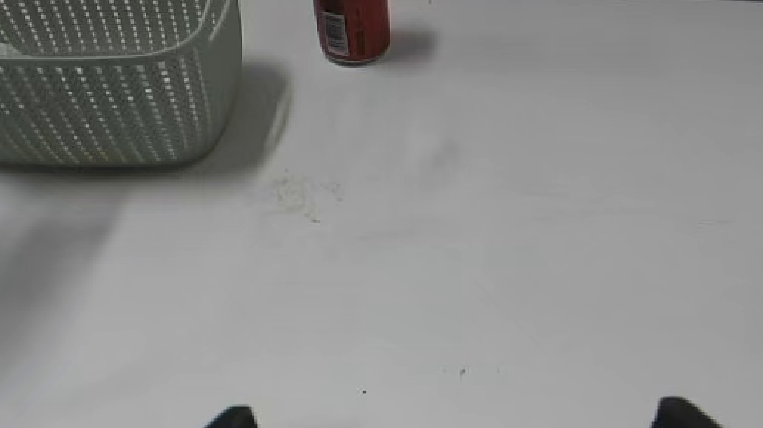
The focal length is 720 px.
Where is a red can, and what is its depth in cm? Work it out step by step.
Position in the image: (351, 12)
Endpoints: (318, 24), (388, 24)
Size in pixels = 388 − 318 = 70 px
Real size ≈ 5.3 cm
Distance = focal length × real size ÷ size in pixels = 720 × 5.3 ÷ 70 = 54.5 cm
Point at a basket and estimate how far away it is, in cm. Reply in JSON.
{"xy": [112, 73], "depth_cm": 40.3}
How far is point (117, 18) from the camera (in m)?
0.539
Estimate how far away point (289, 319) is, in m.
0.405
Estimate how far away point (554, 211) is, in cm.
46.6
